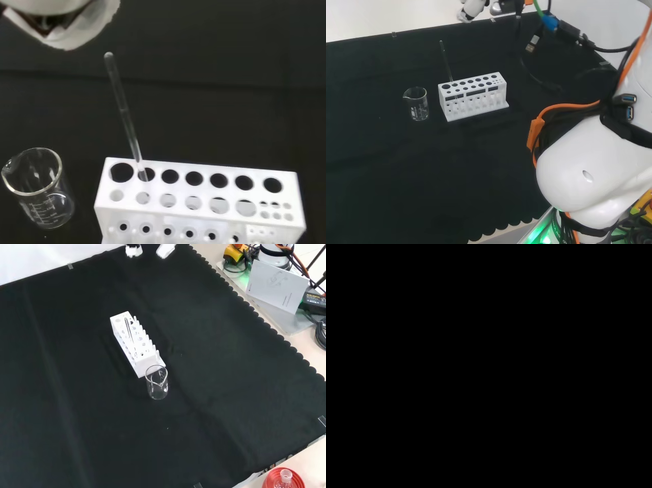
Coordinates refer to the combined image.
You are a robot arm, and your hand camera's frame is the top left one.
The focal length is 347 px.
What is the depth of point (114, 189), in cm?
39.6
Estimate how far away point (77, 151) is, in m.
0.550
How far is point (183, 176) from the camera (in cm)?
40.0
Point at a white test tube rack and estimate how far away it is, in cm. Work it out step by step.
Position in the image: (200, 218)
Edges: (95, 210), (305, 227)
Size in pixels = √((305 − 95)² + (227 − 210)²) = 211 px
Real size ≈ 22.2 cm
Depth = focal length × real size / size in pixels = 347 × 22.2 / 211 = 36.5 cm
